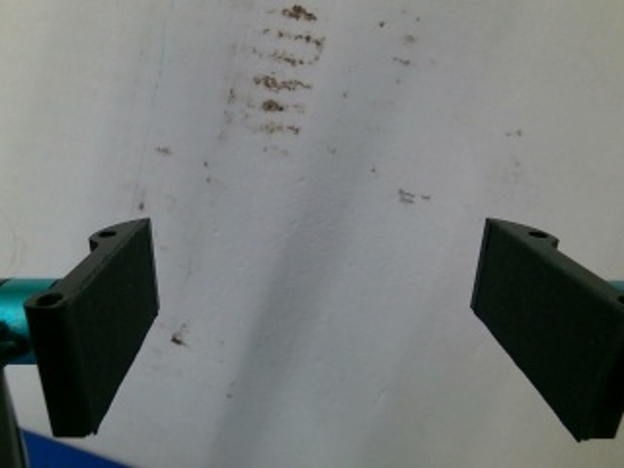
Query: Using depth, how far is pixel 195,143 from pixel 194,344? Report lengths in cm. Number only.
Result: 10.9
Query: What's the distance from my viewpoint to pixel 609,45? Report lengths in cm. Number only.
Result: 20.5
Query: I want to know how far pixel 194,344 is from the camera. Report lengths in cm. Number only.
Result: 22.9
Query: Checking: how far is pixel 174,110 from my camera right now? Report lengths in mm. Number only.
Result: 211
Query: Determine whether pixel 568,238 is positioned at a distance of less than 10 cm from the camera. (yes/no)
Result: No.
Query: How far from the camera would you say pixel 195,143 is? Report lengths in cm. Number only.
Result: 21.3
